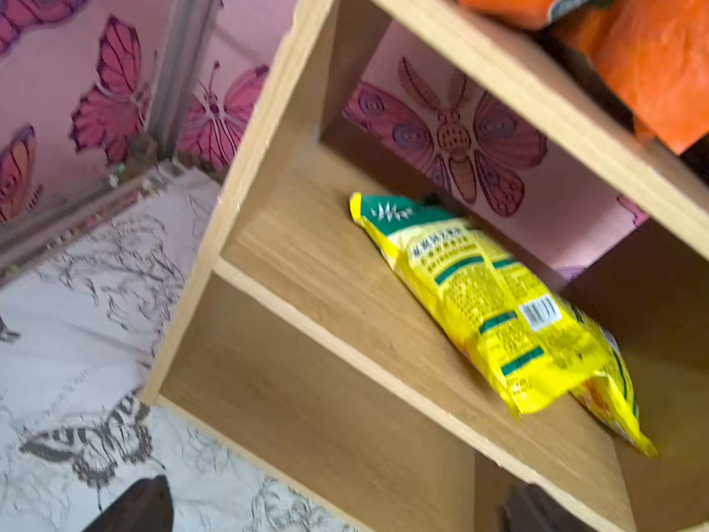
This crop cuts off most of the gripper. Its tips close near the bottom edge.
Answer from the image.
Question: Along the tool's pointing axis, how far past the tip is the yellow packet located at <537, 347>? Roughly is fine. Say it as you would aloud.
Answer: fifteen centimetres

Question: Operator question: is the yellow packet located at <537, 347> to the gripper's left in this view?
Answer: no

